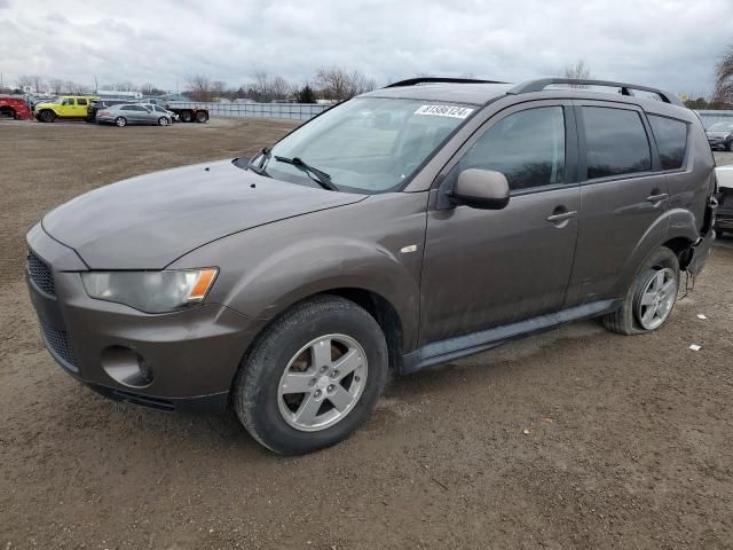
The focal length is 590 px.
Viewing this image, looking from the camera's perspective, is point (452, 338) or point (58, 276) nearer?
point (58, 276)

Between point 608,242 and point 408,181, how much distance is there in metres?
1.63

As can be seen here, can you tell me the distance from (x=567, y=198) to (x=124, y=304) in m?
2.53

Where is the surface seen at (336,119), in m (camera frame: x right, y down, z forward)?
(-0.20, -1.03, 3.93)

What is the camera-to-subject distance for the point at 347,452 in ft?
9.59

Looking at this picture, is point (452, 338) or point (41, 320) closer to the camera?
point (41, 320)

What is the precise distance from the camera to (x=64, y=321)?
99.0 inches

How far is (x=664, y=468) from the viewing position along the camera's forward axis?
2.94 meters

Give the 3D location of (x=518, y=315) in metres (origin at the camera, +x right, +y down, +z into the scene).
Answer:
(0.91, 0.25, 3.58)

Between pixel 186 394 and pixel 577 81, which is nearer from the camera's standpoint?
pixel 186 394

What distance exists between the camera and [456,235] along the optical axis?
3.08 m

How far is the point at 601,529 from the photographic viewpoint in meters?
2.49

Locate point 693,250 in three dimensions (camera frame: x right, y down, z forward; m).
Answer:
(2.57, -0.19, 4.67)

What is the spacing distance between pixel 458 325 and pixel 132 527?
1866 mm

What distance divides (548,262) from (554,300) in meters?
0.32

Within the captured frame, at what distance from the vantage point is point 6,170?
41.0 feet

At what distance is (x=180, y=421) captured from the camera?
3.12 m

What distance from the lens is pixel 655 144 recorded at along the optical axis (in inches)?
165

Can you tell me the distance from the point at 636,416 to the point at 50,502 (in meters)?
3.02

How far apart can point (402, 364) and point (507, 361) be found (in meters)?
1.20

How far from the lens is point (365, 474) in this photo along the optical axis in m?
2.76
